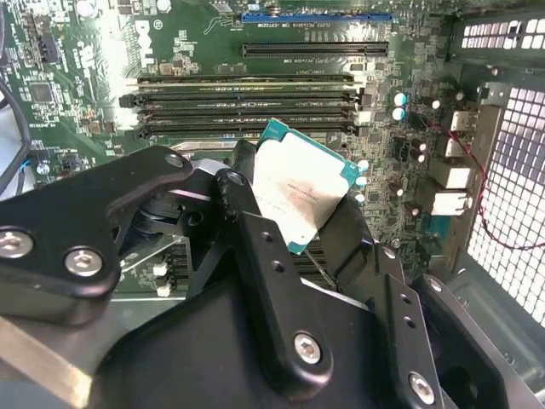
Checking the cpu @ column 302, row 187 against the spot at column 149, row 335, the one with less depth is the spot at column 149, row 335.
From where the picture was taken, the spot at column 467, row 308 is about 212 millimetres away.
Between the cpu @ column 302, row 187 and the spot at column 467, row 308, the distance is 150 millimetres.
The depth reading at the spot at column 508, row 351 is 179 millimetres.
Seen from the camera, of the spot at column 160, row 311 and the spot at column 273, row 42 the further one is the spot at column 160, row 311.
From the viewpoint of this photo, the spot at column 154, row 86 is 207 millimetres away.
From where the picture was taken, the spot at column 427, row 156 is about 247 millimetres away.
